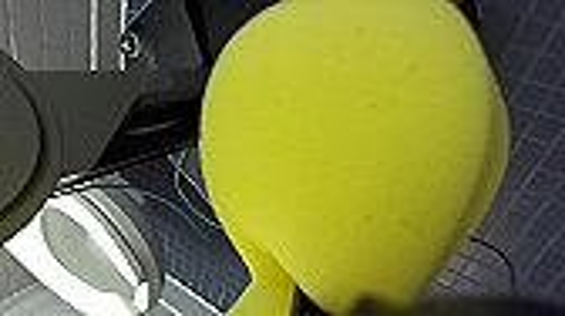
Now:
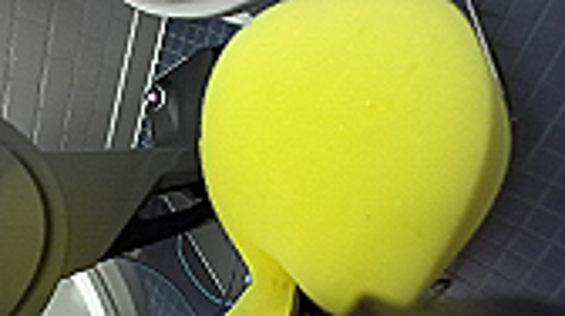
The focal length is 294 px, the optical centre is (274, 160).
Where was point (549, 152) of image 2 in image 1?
[522, 53]
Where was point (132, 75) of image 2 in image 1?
[103, 30]
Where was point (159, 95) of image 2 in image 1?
[133, 42]
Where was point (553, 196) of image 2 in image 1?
[525, 96]
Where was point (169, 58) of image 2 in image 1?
[138, 6]
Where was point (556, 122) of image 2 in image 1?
[529, 20]
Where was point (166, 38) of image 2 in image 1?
out of view
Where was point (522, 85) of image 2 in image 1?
out of view
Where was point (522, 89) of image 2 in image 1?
out of view
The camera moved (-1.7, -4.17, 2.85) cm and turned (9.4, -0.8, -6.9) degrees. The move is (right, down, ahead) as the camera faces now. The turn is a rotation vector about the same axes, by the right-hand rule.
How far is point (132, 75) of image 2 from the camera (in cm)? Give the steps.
In image 1: (103, 30)
Lens distortion: small
Without the rotation = (103, 30) rotated by (-9.4, 0.8, 6.9) degrees = (131, 67)
Parallax in y = 67 - 75 = -8 px, too small to triangulate
Depth: about 109.5 cm
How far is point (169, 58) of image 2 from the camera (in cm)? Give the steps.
In image 1: (138, 6)
Lens distortion: small
Without the rotation = (138, 6) rotated by (-9.4, 0.8, 6.9) degrees = (168, 50)
Parallax in y = 50 - 58 = -8 px, too small to triangulate
Depth: about 101.2 cm
